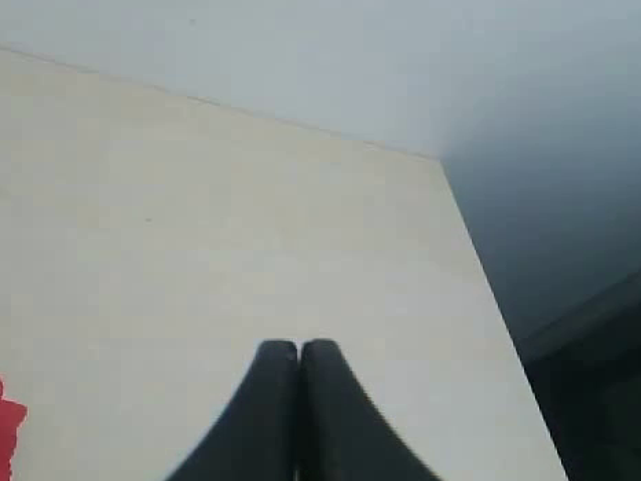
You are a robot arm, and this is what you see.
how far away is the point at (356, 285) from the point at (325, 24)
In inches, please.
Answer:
Roughly 8.7 inches
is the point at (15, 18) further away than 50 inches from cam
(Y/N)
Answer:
N
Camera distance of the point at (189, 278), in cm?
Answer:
Roughly 49.2 centimetres
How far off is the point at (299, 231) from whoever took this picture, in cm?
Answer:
Roughly 57.7 centimetres
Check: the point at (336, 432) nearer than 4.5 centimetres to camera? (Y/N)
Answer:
N
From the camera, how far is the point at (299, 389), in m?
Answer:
Roughly 0.099 metres
